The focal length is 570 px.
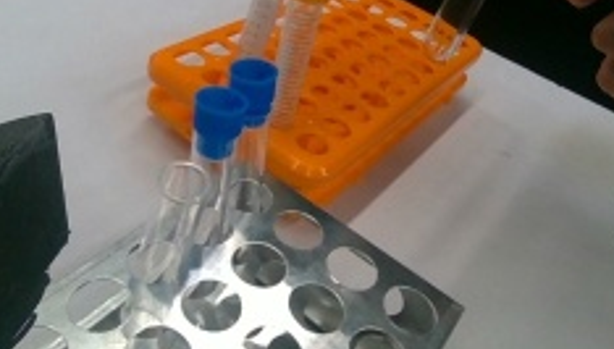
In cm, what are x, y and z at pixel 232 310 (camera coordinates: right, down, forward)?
(-2.3, 4.1, 17.7)

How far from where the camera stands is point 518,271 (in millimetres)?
334

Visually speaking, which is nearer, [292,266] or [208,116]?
[208,116]

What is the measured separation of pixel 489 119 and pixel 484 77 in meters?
0.07

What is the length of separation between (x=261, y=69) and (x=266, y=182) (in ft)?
0.17

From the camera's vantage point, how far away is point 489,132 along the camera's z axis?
43.8 cm

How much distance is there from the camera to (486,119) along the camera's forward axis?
0.45m

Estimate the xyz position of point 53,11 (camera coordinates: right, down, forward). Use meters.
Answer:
(-0.187, -0.120, 0.402)

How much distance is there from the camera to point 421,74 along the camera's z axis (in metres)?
0.38

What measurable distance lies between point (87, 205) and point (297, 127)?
11.3 cm

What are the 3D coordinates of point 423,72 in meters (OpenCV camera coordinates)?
(0.080, -0.071, 0.389)

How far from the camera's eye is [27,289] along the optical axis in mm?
77

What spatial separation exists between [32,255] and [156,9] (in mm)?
402

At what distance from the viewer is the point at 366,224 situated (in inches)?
12.94

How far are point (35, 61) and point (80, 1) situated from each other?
91mm

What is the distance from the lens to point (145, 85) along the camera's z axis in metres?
0.37

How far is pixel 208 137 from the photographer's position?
171 millimetres

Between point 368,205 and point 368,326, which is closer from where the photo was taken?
point 368,326

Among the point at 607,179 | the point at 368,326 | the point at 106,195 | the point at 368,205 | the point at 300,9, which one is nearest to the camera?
the point at 368,326

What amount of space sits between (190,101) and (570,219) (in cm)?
25.9

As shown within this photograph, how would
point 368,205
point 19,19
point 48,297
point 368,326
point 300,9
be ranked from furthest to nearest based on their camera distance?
point 19,19, point 368,205, point 300,9, point 368,326, point 48,297

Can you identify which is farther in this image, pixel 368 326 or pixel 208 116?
pixel 368 326

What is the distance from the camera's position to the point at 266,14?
296 millimetres
